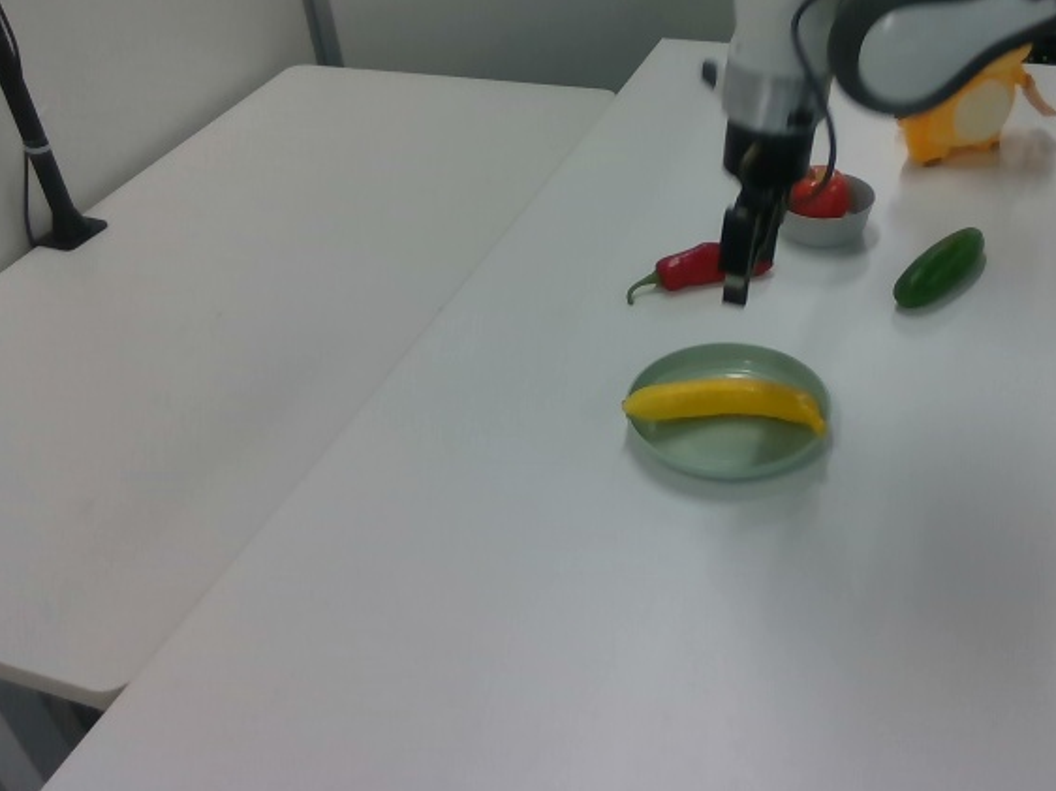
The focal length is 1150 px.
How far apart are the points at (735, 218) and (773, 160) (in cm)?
5.7
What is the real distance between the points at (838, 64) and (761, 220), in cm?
19.6
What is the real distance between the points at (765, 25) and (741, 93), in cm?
6.1
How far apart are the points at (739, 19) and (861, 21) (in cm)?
13.7
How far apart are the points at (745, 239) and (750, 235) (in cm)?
0.6
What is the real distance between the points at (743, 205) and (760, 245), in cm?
3.8
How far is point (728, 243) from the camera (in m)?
0.969
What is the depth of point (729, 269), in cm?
98.1
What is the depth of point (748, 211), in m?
0.971
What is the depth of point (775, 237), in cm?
107.9
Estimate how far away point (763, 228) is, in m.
0.995
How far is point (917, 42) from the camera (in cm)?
78.3
